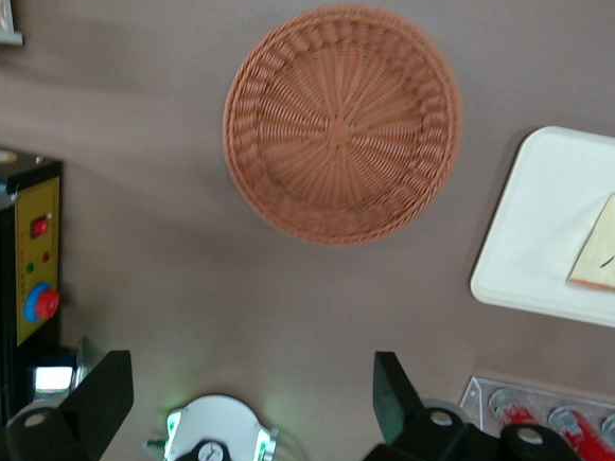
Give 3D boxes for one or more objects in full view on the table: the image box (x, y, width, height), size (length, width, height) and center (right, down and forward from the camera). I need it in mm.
- brown wicker basket: [224, 4, 238, 241], [283, 280, 60], [41, -126, 535] mm

